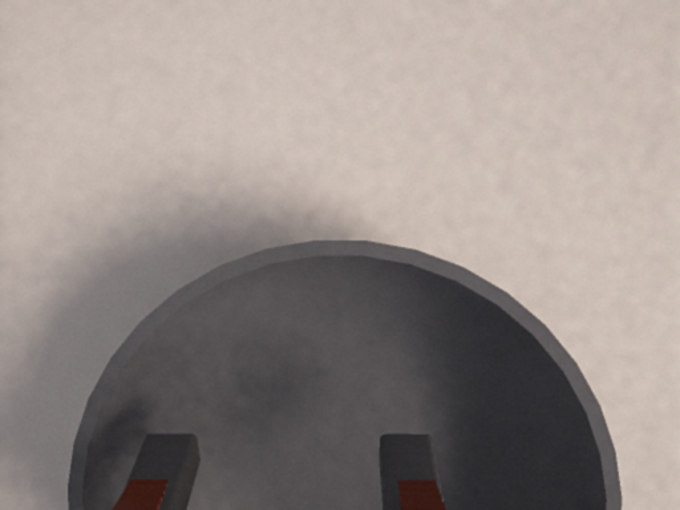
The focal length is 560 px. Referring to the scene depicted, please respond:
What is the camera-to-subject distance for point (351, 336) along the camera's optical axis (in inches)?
5.52

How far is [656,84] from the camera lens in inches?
5.36

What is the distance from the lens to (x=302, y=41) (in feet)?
0.453

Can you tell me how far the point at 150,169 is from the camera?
0.142 m

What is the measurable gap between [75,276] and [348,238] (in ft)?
0.234

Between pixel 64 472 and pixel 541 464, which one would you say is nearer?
pixel 541 464

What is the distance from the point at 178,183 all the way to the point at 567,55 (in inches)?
3.97

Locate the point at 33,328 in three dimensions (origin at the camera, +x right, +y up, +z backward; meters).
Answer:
(-0.080, -0.019, -0.147)

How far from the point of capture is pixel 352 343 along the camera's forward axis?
0.460ft

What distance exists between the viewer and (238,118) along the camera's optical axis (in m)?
0.140

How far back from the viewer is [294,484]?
144mm

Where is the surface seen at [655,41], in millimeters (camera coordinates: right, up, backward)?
(76, 51, -135)

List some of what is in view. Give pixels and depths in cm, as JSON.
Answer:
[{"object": "bowl", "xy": [347, 379], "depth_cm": 14.1}]

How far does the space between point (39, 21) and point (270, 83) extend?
6.0cm

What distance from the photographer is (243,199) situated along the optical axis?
142mm

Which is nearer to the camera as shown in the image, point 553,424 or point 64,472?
point 553,424

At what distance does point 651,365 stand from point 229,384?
0.107m
